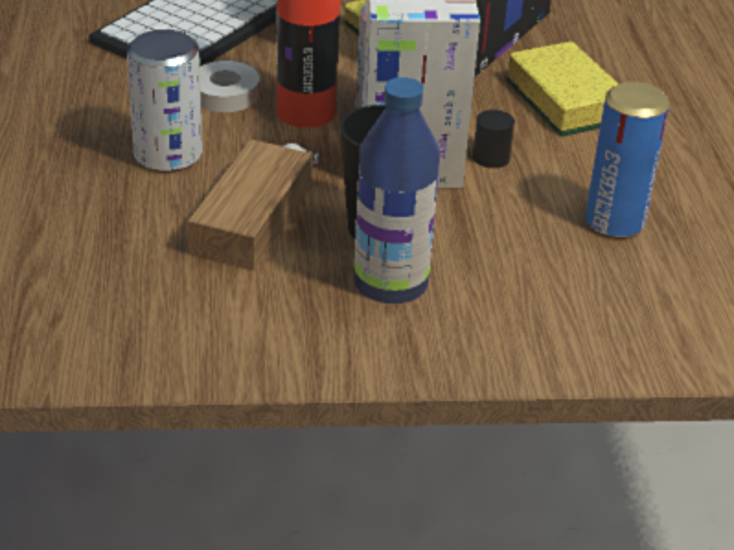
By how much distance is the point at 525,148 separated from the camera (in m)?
1.384

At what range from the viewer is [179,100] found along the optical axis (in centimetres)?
127.9

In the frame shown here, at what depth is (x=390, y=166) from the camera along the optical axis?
110.8cm

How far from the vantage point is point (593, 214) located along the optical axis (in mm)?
1272

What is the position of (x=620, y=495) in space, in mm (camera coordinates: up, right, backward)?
(-311, 356, -2042)

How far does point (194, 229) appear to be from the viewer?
1212 mm

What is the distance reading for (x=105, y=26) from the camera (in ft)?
4.969

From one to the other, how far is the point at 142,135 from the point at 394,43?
256 mm

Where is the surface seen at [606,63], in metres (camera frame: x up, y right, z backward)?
(0.224, 0.252, -1.516)

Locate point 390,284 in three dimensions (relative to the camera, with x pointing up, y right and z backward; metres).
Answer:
(-0.008, 0.020, -1.178)

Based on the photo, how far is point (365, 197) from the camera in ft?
3.739

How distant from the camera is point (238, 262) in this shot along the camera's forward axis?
47.91 inches

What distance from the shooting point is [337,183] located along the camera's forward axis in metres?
1.326
